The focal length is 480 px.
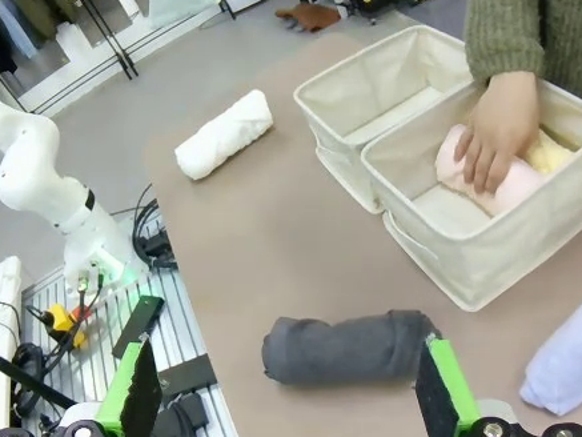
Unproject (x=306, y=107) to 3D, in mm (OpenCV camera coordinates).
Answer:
(26, -178, 760)

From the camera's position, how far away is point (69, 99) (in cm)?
421.8

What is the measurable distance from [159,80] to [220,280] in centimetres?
333.1

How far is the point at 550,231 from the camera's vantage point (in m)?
0.542

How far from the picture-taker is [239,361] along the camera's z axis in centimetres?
65.1

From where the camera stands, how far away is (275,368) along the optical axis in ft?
1.815

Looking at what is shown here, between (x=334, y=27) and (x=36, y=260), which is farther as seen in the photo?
(x=334, y=27)

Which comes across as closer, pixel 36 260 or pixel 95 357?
pixel 95 357

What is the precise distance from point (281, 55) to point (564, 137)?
2.832 meters

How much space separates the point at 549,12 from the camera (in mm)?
590

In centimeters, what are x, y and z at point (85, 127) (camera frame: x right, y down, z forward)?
(-169.3, -75.8, 370.6)

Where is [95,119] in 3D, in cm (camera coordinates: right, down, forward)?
(-162.3, -82.8, 373.7)

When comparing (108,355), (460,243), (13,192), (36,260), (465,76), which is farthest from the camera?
(36,260)

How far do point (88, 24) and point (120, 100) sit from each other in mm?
904

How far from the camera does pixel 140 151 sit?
303.8 cm

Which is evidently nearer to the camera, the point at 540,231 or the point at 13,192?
the point at 540,231

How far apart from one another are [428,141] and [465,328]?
0.272 metres

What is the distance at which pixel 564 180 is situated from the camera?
0.498 meters

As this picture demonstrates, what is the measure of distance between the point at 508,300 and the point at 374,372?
19.8 cm

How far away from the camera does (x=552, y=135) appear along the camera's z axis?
626 millimetres

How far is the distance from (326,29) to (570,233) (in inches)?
117.20

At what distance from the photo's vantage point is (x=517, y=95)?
0.549 meters

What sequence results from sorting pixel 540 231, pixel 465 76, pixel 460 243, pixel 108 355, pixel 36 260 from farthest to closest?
pixel 36 260 > pixel 108 355 > pixel 465 76 > pixel 540 231 > pixel 460 243
